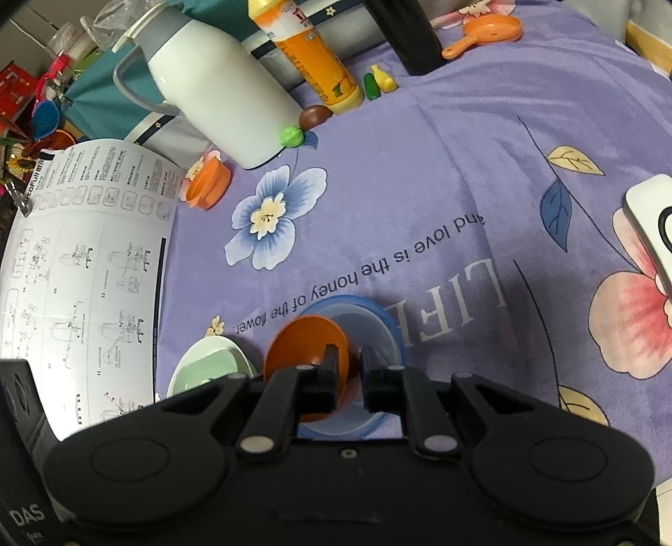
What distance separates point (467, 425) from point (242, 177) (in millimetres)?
512

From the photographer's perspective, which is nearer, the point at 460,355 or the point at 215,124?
the point at 460,355

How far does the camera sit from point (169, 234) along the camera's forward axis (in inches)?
22.42

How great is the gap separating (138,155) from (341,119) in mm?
486

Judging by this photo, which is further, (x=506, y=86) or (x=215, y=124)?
(x=215, y=124)

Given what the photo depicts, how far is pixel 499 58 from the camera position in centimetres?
29.0

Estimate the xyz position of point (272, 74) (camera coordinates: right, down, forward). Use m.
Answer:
(-0.132, -0.359, 0.457)

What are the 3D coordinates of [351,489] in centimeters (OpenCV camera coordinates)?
(0.1, 3.6, 4.5)

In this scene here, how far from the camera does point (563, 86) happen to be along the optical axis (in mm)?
230

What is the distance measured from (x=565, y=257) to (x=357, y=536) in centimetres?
22.4

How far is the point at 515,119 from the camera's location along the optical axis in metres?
0.25

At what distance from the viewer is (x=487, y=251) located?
0.22 m

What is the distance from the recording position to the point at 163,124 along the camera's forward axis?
1.825 ft

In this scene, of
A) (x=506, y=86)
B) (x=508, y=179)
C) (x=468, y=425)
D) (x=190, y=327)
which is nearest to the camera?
(x=468, y=425)

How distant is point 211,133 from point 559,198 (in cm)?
46.5

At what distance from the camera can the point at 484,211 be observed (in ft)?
0.78

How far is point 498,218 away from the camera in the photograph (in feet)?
0.75

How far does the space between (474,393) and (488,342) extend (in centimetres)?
13.6

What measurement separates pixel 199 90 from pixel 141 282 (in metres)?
0.36

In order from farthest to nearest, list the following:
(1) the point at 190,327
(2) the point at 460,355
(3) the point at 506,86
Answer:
(1) the point at 190,327 > (3) the point at 506,86 > (2) the point at 460,355

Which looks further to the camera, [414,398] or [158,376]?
[158,376]

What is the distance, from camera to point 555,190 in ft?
0.67

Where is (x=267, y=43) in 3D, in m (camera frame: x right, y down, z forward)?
(-0.137, -0.402, 0.413)
